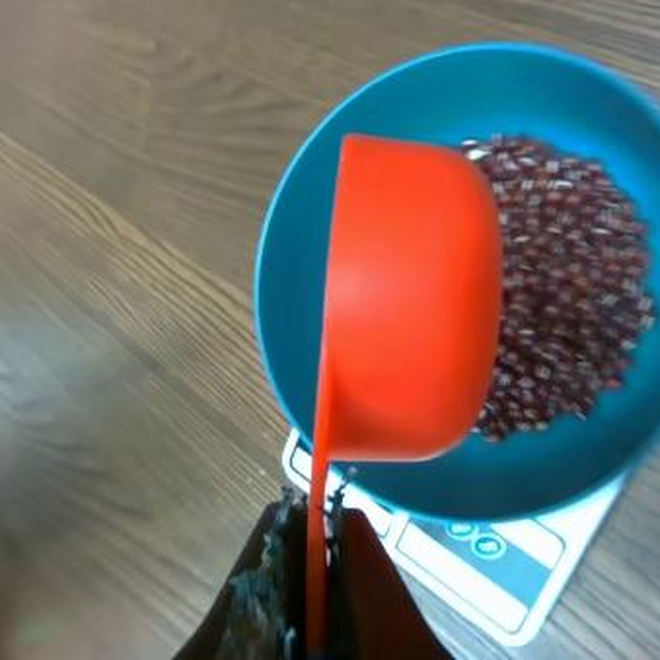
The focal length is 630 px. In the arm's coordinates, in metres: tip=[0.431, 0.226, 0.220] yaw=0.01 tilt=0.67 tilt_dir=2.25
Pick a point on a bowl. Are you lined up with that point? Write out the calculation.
Bowl: pixel (468, 92)
Spot straight below the gripper: (530, 426)
Offset right in the image ~ -0.015 m
Offset up in the image ~ 0.130 m
Image right, in the arm's axes = (cos(yaw), sin(yaw)) = (cos(0.01), sin(0.01)) = (1.000, 0.010)
Image up, in the arm's axes = (-sin(yaw), cos(yaw)) = (-0.010, 1.000)
Move = offset right * image right + offset up * image up = -0.015 * (1.000, 0.010) + 0.130 * (-0.010, 1.000) = (-0.016, 0.130) m
New position = tip + move = (0.431, 0.226) + (-0.016, 0.130) = (0.415, 0.356) m
Distance to move = sqrt((-0.016)**2 + 0.130**2) = 0.131 m
Lined up (within 0.02 m)? 0.131 >= 0.02, so no
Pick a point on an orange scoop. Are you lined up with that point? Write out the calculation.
Orange scoop: pixel (411, 287)
Spot straight below the gripper: (530, 426)
Offset right in the image ~ 0.011 m (measured in the arm's xy plane; from this camera angle, the point appears left of the landing spot)
Offset up in the image ~ 0.038 m
Image right, in the arm's axes = (cos(yaw), sin(yaw)) = (cos(0.01), sin(0.01)) = (1.000, 0.010)
Image up, in the arm's axes = (-sin(yaw), cos(yaw)) = (-0.010, 1.000)
Move = offset right * image right + offset up * image up = 0.011 * (1.000, 0.010) + 0.038 * (-0.010, 1.000) = (0.011, 0.038) m
New position = tip + move = (0.431, 0.226) + (0.011, 0.038) = (0.442, 0.264) m
Distance to move = sqrt(0.011**2 + 0.038**2) = 0.040 m
Lined up (within 0.02 m)? 0.040 >= 0.02, so no
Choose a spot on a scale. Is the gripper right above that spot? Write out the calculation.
Scale: pixel (495, 569)
Spot straight below the gripper: (530, 426)
Offset right in the image ~ -0.022 m
Offset up in the image ~ -0.068 m
Image right, in the arm's axes = (cos(yaw), sin(yaw)) = (cos(0.01), sin(0.01)) = (1.000, 0.010)
Image up, in the arm's axes = (-sin(yaw), cos(yaw)) = (-0.010, 1.000)
Move = offset right * image right + offset up * image up = -0.022 * (1.000, 0.010) + (-0.068) * (-0.010, 1.000) = (-0.021, -0.068) m
New position = tip + move = (0.431, 0.226) + (-0.021, -0.068) = (0.410, 0.158) m
Distance to move = sqrt((-0.021)**2 + (-0.068)**2) = 0.071 m
Lined up (within 0.02 m)? 0.071 >= 0.02, so no
